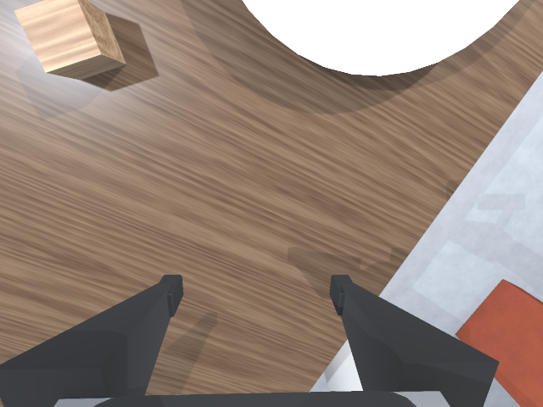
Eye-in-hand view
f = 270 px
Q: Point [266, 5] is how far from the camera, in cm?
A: The camera is 14 centimeters from point [266, 5].
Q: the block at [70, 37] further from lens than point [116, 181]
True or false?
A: false
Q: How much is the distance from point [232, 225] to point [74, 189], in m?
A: My estimate is 0.11 meters.
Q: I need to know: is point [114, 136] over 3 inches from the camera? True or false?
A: true
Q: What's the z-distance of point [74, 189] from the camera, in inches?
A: Estimated at 7 inches.
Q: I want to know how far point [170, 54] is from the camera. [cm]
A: Point [170, 54] sits about 16 centimeters away.
